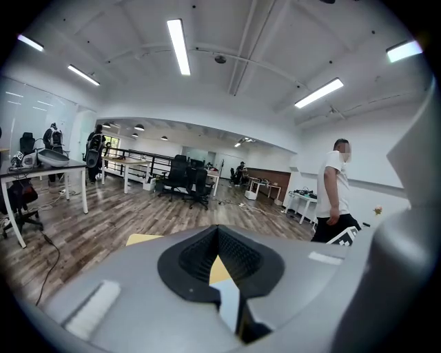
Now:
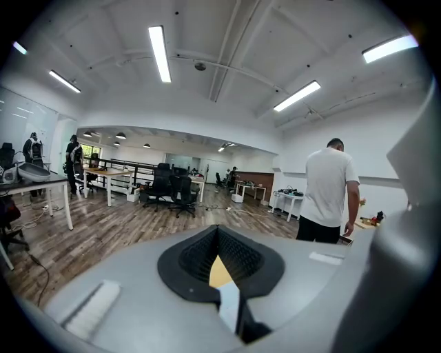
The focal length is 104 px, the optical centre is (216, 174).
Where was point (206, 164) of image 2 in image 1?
[221, 159]
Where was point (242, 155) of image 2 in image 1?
[259, 152]
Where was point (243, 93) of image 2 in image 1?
[263, 88]
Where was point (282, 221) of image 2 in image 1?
[295, 223]
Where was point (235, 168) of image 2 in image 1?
[250, 165]
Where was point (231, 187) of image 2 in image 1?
[245, 183]
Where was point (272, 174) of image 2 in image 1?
[289, 174]
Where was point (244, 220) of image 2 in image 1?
[256, 218]
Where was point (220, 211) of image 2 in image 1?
[233, 206]
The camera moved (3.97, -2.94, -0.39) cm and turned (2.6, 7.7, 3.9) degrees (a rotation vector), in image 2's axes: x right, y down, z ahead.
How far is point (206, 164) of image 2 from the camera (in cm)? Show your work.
Same point in image 1: (221, 159)
Lens distortion: small
With the camera's turn undone = (221, 159) rotated by (-2.6, -7.7, -3.9) degrees = (206, 164)
Shift in x = 206 - 206 = 0 px, too small to triangulate
Depth by eye ≈ 523.7 cm
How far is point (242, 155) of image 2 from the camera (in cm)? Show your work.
Same point in image 1: (259, 152)
Lens distortion: small
With the camera's turn undone = (259, 152) rotated by (-2.6, -7.7, -3.9) degrees = (242, 155)
Shift in x = 242 - 242 = 0 px, too small to triangulate
Depth by eye ≈ 556.7 cm
